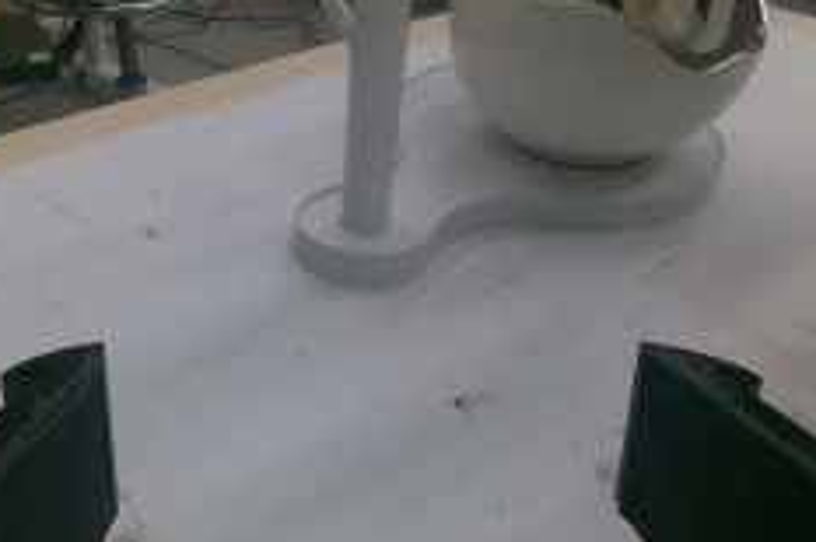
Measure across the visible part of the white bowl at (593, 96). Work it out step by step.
Physical span: about 12.0 cm
Edge pixels: (457, 66), (754, 66)
Apparent span = 754 - 457 = 297 px
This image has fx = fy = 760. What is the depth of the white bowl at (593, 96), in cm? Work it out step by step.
Depth = focal length * physical span / apparent span = 760 * 12.0 / 297 = 30.7 cm
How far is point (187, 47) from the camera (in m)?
2.115
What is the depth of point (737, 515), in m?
0.083
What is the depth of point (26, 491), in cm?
7.7
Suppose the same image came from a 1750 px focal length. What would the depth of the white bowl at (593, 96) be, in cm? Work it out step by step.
Depth = focal length * physical span / apparent span = 1750 * 12.0 / 297 = 70.7 cm
